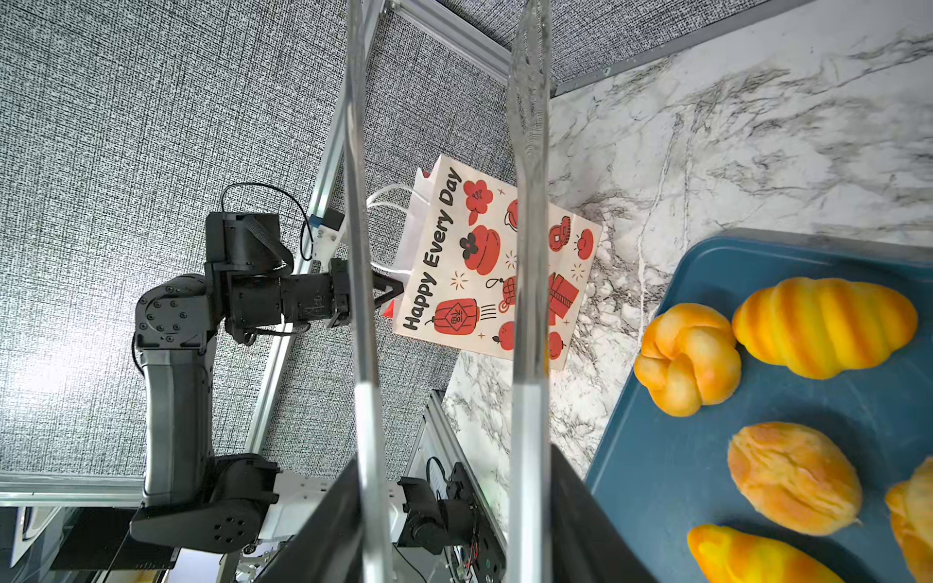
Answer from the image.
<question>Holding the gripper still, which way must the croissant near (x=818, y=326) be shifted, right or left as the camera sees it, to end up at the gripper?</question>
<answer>left</answer>
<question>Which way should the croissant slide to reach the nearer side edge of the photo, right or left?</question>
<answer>right</answer>
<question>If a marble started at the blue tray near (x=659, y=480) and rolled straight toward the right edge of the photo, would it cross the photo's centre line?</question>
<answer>no</answer>
